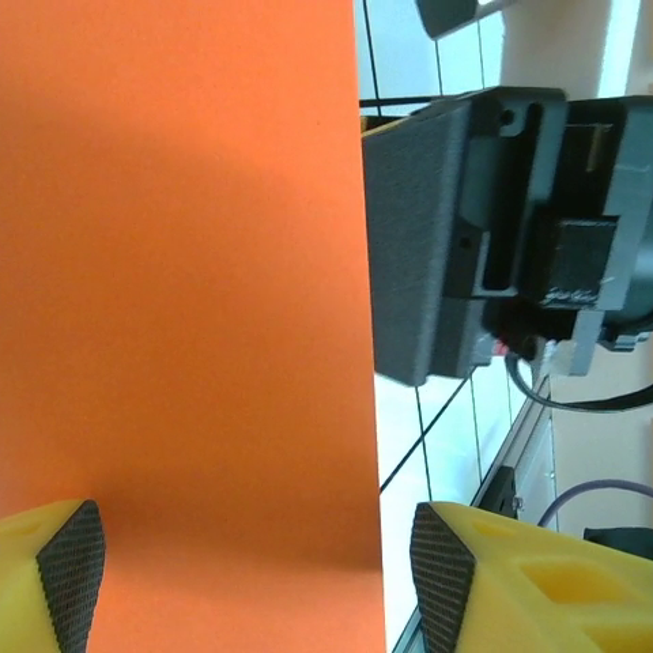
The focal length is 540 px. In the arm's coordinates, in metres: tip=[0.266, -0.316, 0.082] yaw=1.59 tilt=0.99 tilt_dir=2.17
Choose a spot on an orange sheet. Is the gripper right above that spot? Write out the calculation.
Orange sheet: at (120, 182)
Where the gripper would land: (257, 525)
Gap right in the image ~ -0.026 m
Gap up in the image ~ 0.056 m
Image right, in the arm's axes = (cos(yaw), sin(yaw)) = (cos(1.59), sin(1.59)) = (-0.019, 1.000)
Image up, in the arm's axes = (-sin(yaw), cos(yaw)) = (-1.000, -0.019)
Move = gap right * image right + gap up * image up = -0.026 * (-0.019, 1.000) + 0.056 * (-1.000, -0.019) = (-0.056, -0.027) m
New position = tip + move = (0.266, -0.316) + (-0.056, -0.027) = (0.210, -0.343) m
Distance to move = sqrt((-0.056)**2 + (-0.027)**2) = 0.062 m
Lined up (within 0.02 m)? 0.062 >= 0.02, so no
